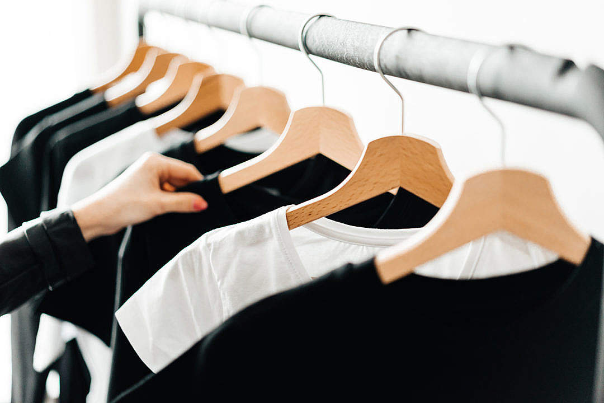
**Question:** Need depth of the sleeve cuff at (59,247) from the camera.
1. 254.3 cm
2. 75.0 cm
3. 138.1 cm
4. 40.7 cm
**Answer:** 3.

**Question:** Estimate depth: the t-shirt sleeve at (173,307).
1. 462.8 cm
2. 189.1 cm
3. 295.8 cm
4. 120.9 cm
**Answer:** 4.

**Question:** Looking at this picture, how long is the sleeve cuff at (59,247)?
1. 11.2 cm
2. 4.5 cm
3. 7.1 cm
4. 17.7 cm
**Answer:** 1.

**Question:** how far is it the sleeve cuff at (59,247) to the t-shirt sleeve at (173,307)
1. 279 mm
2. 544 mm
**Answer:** 1.

